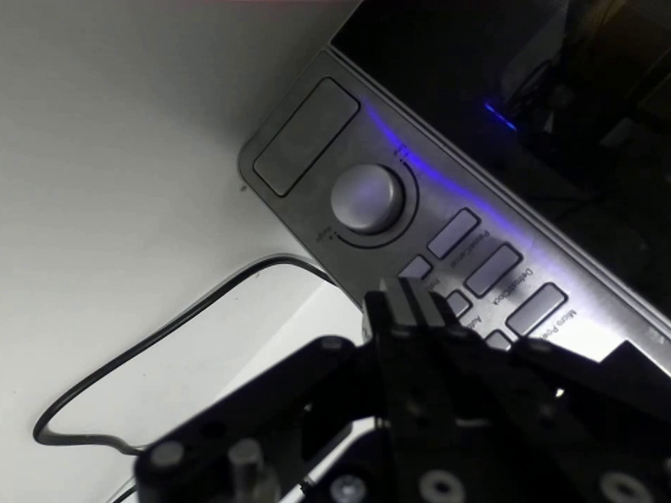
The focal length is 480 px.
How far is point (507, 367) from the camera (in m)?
0.10
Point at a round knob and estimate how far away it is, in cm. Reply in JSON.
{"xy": [366, 200], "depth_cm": 21.0}
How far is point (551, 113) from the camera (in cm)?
19.1
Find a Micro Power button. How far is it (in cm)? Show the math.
Position in the image: (536, 309)
Edges: (512, 330), (559, 288)
Apparent span = √((559 − 512)² + (330 − 288)²) = 63 px
Real span ≈ 2.3 cm
Distance = focal length × real span / apparent span = 480 × 2.3 / 63 = 17.5 cm
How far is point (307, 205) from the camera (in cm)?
23.2
